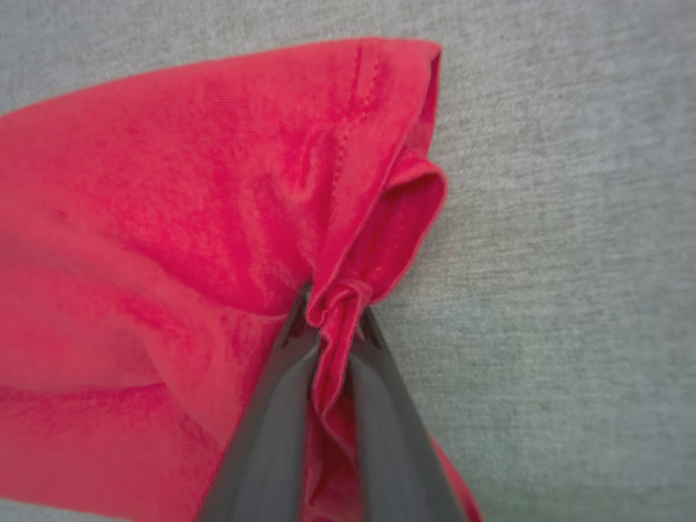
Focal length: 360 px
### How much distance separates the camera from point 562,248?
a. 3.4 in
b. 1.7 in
a.

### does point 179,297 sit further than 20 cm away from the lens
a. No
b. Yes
a.

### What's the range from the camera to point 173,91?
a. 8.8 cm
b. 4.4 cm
a.

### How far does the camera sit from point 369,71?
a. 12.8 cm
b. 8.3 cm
b.

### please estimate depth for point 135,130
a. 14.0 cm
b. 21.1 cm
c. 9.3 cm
c.

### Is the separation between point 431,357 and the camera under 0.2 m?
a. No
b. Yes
b.

